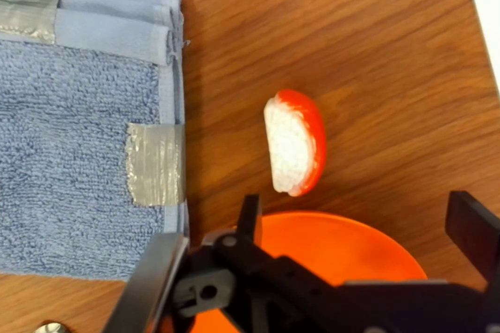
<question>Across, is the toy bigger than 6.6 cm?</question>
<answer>No</answer>
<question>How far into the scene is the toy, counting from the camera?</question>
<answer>Roughly 17.7 cm</answer>
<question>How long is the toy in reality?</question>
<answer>Roughly 5.7 cm</answer>
